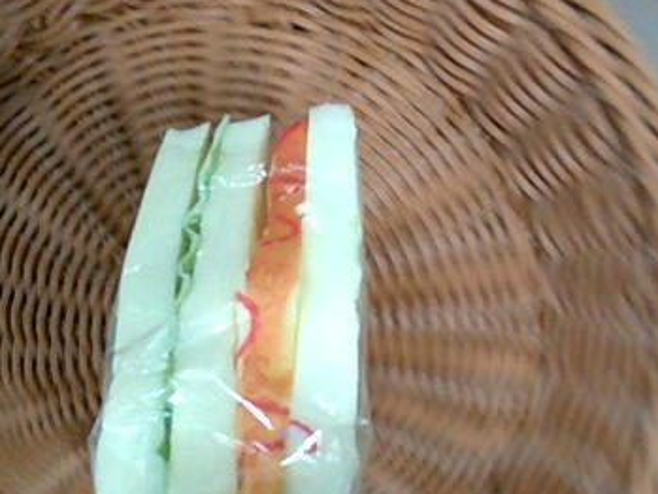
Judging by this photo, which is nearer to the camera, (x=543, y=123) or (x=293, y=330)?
(x=293, y=330)

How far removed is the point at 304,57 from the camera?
240mm

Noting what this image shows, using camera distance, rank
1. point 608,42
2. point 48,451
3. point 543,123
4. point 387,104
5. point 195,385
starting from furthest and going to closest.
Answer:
1. point 48,451
2. point 387,104
3. point 543,123
4. point 608,42
5. point 195,385

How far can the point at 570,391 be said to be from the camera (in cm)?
23.0

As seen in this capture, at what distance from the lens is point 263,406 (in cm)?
12.2

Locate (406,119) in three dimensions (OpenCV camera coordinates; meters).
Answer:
(0.025, -0.041, 0.240)

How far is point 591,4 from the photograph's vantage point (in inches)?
7.53

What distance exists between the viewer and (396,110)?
9.43 inches

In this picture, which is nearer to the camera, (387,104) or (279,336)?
(279,336)

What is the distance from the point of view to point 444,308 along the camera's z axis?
0.24m

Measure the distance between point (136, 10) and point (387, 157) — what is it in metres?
0.10

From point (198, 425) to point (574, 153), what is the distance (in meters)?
0.14

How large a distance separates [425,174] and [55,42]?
129mm

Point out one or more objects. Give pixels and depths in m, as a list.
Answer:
- round reddish-brown wicker basket [506,170]: 0.236 m
- wrapped sandwich [230,434]: 0.119 m

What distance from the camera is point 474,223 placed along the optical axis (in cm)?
24.0

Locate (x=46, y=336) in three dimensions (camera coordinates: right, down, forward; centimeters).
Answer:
(-10.0, 3.2, 25.7)

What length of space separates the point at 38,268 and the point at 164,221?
0.438 feet

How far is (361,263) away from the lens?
136mm
